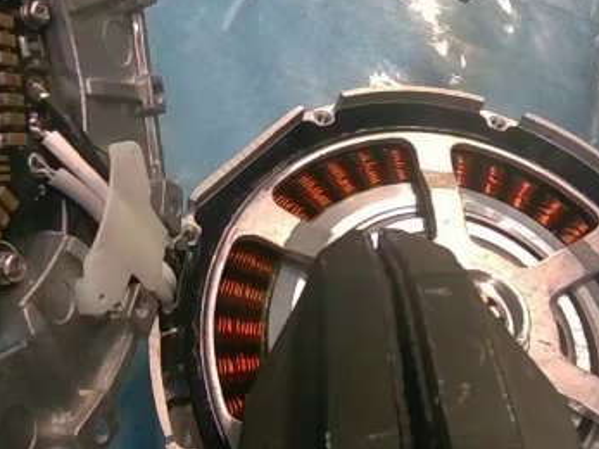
<question>Camera distance of point (302, 204) in centimeters? No need to be exact. Number only.</question>
<answer>12</answer>
<question>What's the camera's distance to point (292, 66) in centimeters? No need to be exact. Number only.</question>
<answer>18</answer>
<question>Of point (204, 303) and point (458, 313), which sits deeper in the scene?</question>
<answer>point (204, 303)</answer>
<question>What's the range from the camera to point (208, 356) in centimeters? No need to be exact. Number only.</question>
<answer>10</answer>
<question>Give me the depth of point (596, 289). Use centimeters. No need to be exact. Number only.</question>
<answer>12</answer>
<question>Estimate depth: point (173, 246). Use centimeters. No need to be exact. Number only.</question>
<answer>11</answer>
